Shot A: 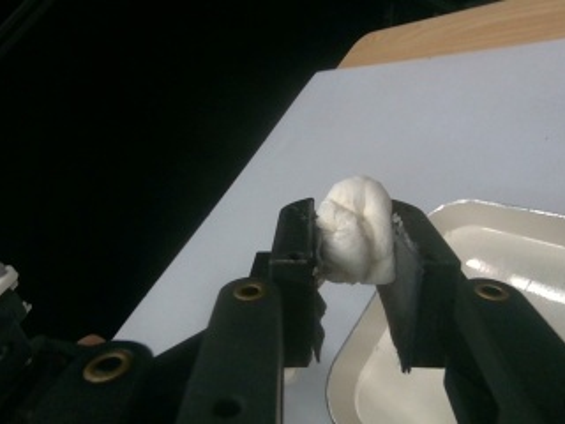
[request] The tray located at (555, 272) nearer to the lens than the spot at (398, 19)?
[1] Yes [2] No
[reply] 1
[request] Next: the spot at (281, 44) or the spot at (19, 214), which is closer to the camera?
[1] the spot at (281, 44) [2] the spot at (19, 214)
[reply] 2
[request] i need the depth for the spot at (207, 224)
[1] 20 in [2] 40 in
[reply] 1
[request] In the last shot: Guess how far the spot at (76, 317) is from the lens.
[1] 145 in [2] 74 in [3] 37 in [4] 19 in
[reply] 3
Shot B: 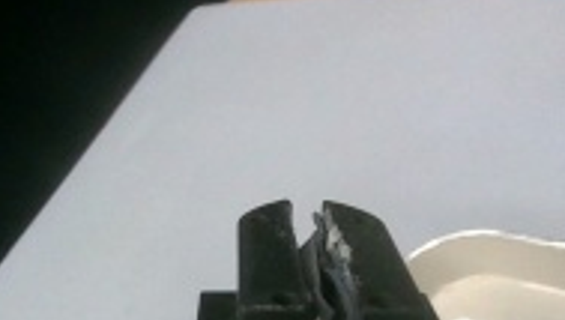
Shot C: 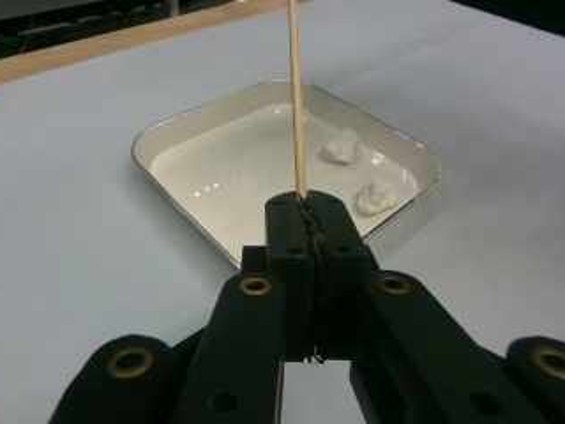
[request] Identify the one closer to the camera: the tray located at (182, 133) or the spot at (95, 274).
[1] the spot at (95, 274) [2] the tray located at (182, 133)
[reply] 1
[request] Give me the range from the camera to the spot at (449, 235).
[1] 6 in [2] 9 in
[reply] 2
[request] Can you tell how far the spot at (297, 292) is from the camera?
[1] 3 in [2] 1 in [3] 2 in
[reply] 1
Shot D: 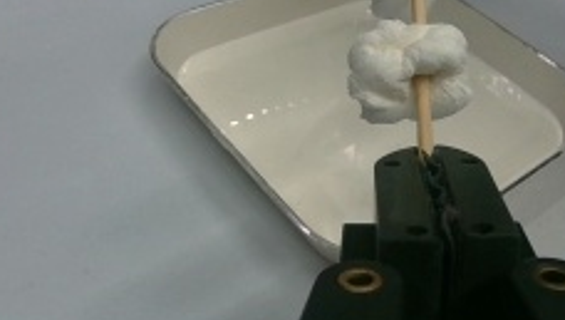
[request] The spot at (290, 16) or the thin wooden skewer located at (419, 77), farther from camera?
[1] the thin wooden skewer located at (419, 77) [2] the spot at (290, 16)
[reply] 2
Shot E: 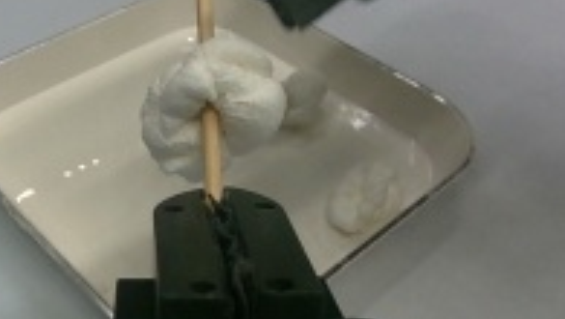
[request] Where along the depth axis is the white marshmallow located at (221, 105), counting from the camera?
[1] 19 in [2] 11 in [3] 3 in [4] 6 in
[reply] 4
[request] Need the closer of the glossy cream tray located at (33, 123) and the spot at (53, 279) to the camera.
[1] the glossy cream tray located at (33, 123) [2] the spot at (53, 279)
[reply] 2
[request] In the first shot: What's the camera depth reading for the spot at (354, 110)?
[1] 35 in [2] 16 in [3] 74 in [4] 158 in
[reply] 2
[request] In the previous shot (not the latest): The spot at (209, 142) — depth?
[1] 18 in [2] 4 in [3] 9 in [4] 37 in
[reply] 3
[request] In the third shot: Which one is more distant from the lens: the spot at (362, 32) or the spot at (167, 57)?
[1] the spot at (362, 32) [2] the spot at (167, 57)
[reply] 1
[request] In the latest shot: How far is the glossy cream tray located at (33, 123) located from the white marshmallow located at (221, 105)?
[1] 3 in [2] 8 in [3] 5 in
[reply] 3
